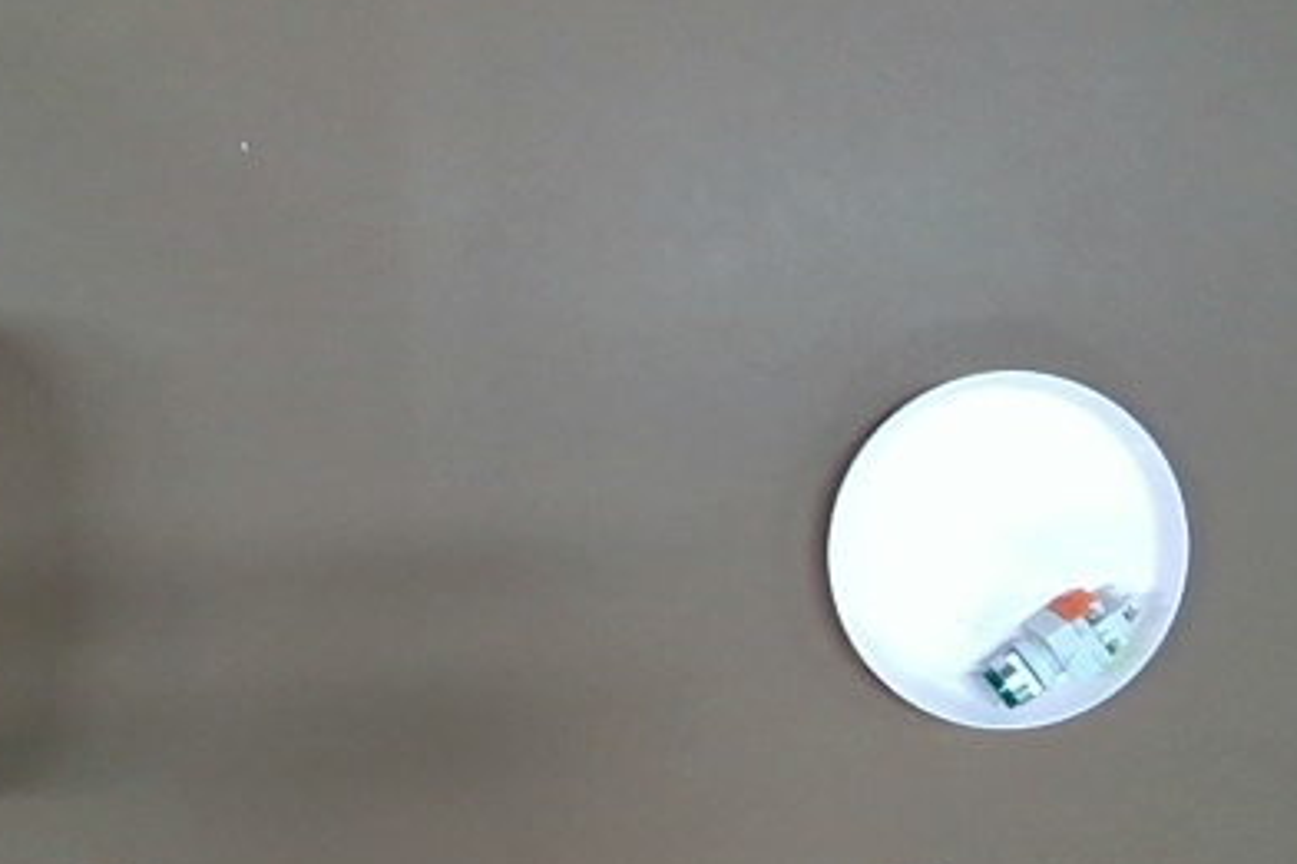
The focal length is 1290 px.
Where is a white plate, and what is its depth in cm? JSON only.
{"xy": [1007, 491], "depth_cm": 66.1}
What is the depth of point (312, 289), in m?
0.663
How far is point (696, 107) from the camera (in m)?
0.656
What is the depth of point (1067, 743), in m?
0.674
